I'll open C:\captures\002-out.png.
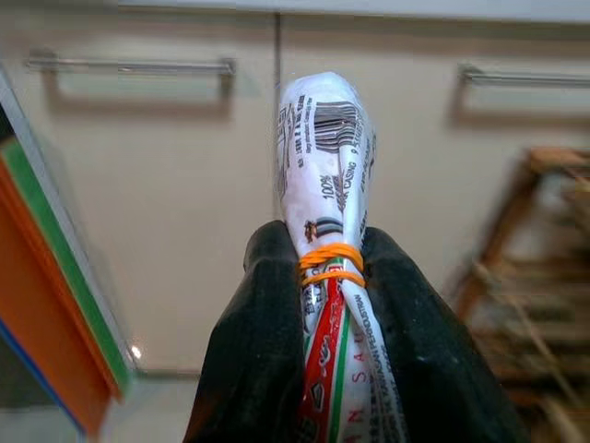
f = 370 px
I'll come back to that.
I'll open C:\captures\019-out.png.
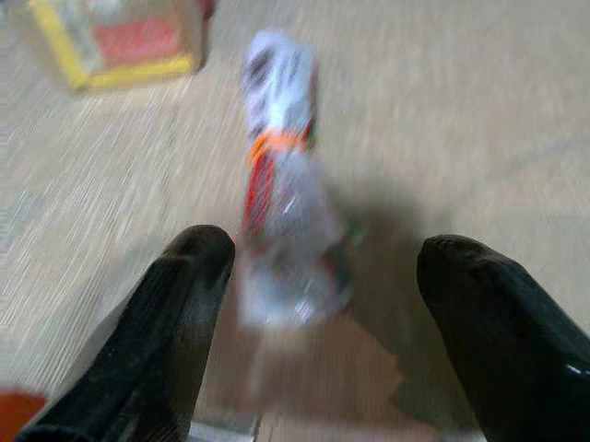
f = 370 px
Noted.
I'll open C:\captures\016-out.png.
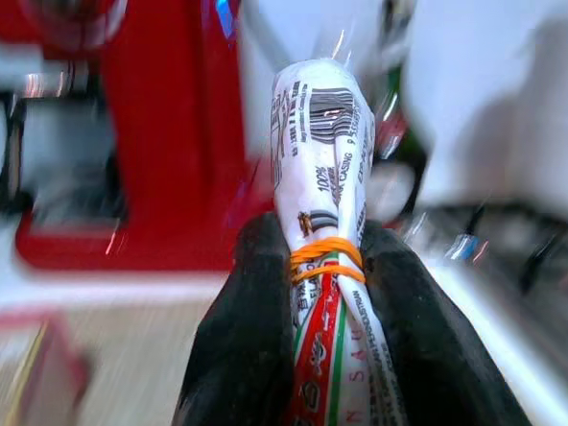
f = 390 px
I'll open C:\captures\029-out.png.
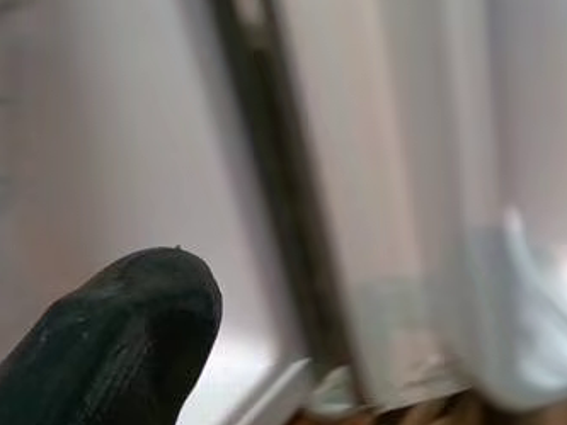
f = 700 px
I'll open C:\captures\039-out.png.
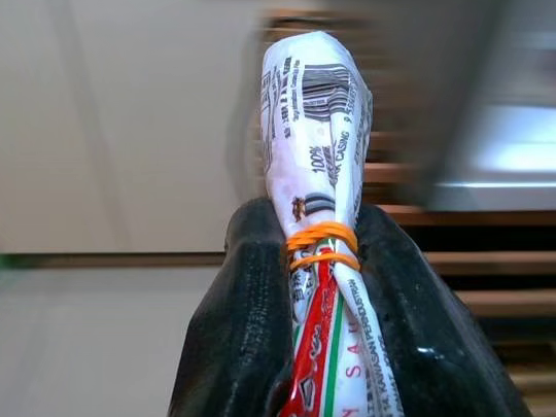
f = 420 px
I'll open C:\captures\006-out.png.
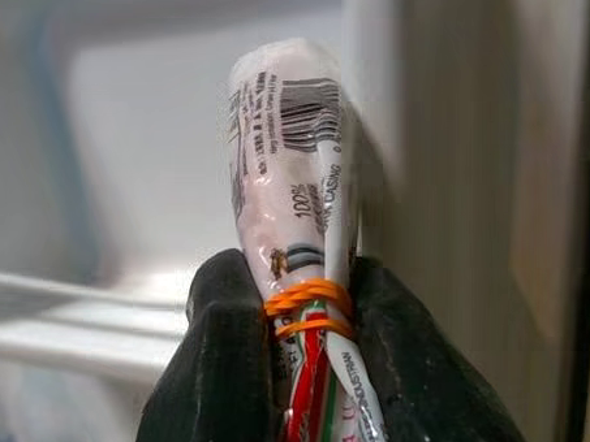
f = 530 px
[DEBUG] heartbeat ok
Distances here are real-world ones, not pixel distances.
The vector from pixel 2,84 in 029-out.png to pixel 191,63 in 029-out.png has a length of 128 millimeters.
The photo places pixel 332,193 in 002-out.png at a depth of 84 millimeters.
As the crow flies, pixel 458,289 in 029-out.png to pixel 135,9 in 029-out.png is 172 millimeters.
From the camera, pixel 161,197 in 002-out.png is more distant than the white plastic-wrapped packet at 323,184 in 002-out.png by 383 millimeters.
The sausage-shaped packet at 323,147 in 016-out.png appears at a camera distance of 90 millimeters.
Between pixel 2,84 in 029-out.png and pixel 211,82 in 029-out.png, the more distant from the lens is pixel 2,84 in 029-out.png.
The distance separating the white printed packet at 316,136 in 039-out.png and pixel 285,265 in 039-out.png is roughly 33 millimeters.
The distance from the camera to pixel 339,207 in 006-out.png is 84 millimeters.
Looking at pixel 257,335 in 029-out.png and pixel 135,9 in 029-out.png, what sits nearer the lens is pixel 135,9 in 029-out.png.
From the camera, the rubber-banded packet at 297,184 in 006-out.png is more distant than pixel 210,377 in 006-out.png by 25 millimeters.
